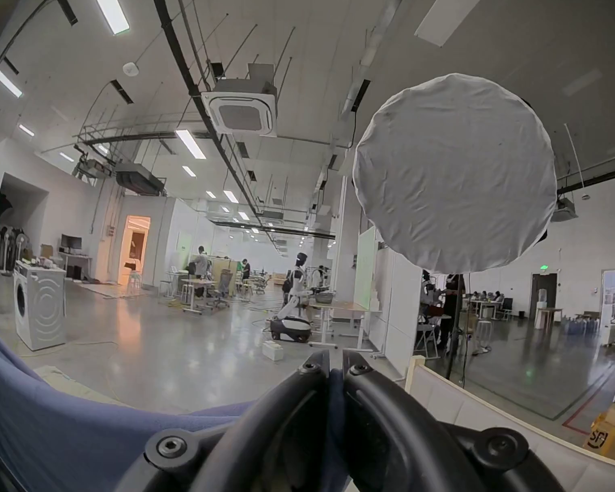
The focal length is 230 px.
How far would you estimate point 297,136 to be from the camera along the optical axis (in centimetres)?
614.5

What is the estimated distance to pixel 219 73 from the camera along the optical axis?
3988 mm

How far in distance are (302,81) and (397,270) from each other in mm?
4326

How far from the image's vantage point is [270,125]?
3.100 m

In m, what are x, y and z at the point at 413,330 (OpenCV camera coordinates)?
(1.173, 0.952, 2.263)

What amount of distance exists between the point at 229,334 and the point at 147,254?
14.428ft

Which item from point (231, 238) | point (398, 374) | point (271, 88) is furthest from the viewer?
point (231, 238)

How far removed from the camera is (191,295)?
540.7 cm

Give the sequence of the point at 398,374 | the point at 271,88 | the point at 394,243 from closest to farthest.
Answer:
the point at 394,243 → the point at 398,374 → the point at 271,88

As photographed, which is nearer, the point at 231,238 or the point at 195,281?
the point at 195,281

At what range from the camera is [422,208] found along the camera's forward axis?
0.824 metres

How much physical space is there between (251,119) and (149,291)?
5731mm

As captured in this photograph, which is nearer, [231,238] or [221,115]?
[221,115]

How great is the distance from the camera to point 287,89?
4.453 metres

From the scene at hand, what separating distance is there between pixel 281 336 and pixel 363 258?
2068 mm

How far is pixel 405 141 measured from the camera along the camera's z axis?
0.729 m

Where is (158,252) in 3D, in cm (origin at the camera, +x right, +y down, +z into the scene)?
(-454.6, 14.3, 610.5)

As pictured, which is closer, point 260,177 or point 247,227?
point 247,227

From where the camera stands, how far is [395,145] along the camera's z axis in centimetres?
75.9

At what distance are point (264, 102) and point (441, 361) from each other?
463.3 cm

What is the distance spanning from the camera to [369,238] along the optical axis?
4.053 metres

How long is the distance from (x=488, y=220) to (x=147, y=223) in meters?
8.041

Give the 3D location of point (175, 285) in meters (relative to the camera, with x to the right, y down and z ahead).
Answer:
(-3.893, 1.089, 6.035)
